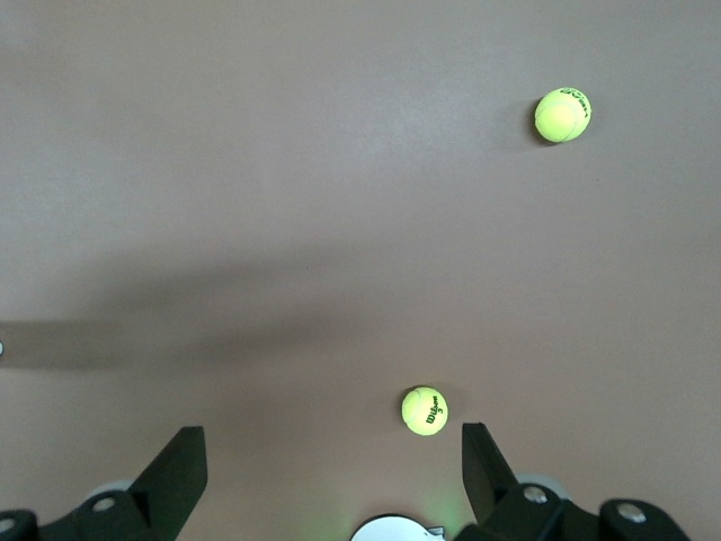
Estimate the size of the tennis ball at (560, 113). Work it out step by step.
Real size ≈ 6.5 cm
Edges: (544, 97), (580, 133)
Size in the image = √((580 − 544)² + (133 − 97)²) = 51 px
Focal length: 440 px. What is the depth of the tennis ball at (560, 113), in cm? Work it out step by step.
Distance from the camera = focal length × real size / size in the image = 440 × 6.5 / 51 = 56.1 cm
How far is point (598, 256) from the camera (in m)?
0.639
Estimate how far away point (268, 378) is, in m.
0.678
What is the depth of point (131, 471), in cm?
71.2
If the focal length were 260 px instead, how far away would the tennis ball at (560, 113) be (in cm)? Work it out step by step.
Distance from the camera = focal length × real size / size in the image = 260 × 6.5 / 51 = 33.1 cm
